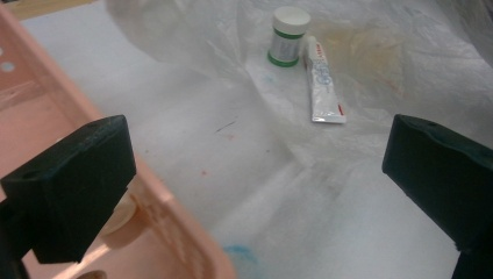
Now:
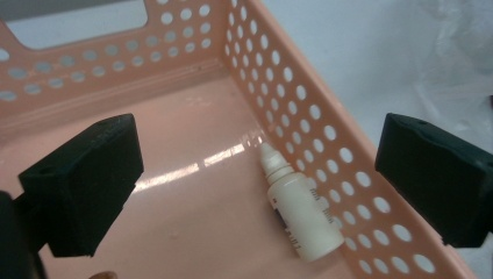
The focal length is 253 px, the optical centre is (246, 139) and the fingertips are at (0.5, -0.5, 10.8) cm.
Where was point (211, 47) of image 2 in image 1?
[18, 71]
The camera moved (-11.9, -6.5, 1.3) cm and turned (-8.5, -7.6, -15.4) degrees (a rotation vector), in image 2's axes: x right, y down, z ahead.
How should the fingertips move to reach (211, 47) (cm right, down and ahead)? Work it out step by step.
In image 1: (18, 71)
Lens distortion: small
Without the rotation = (18, 71) rotated by (8.5, 7.6, 15.4) degrees = (89, -15)
Shift in x = 89 - 211 = -122 px
Pixels from centre = 89 - 246 = -157 px
Depth = (focal length · move right - pixels from centre · move ahead) / shift = (253 · (-11.9) - (-157) · 1.3) / (-122) = (-3010.7 - (-204.1)) / (-122) = -2806.6 / (-122) = 23.0 cm
Right of the camera ≈ -3.3 cm
Down from the camera ≈ -8.5 cm
Offset = (right, down, depth) - fingertips = (-3.3, -8.5, 23.0) - (0.5, -0.5, 10.8) = (-3.8, -8.0, 12.2) cm
Is that point where the fingertips would close? no
